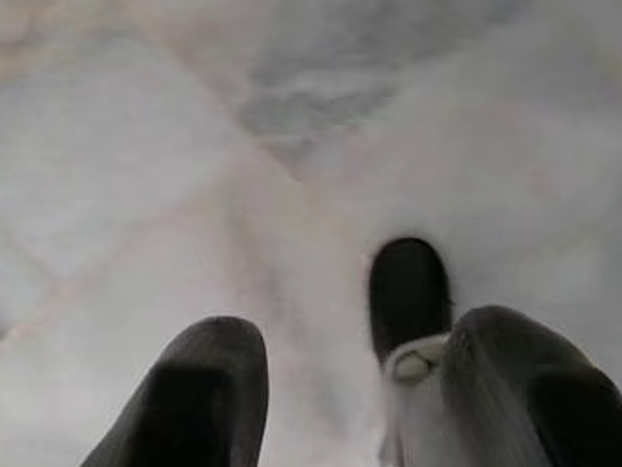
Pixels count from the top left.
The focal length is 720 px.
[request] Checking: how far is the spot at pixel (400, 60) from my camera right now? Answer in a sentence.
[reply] The spot at pixel (400, 60) lies at roughly 639 mm from the camera.
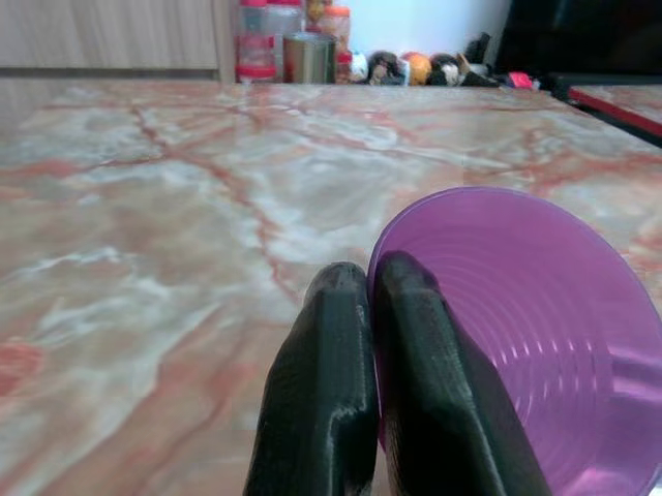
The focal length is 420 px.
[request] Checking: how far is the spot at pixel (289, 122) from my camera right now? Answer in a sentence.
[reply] The spot at pixel (289, 122) lies at roughly 607 mm from the camera.
